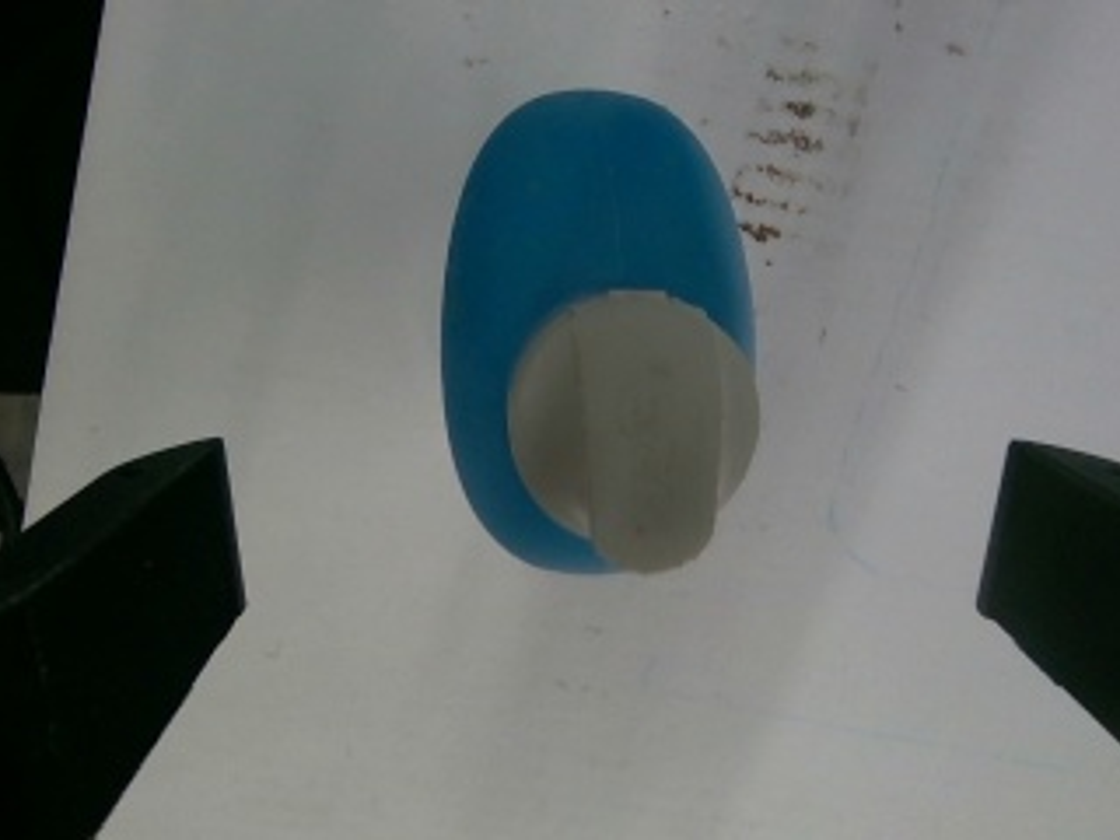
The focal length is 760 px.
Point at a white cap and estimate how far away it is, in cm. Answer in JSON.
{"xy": [635, 404], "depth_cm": 9.5}
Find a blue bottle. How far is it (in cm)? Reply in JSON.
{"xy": [596, 334], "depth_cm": 9.7}
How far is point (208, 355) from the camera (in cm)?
27.4
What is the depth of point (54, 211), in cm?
35.2
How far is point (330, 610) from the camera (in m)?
0.297
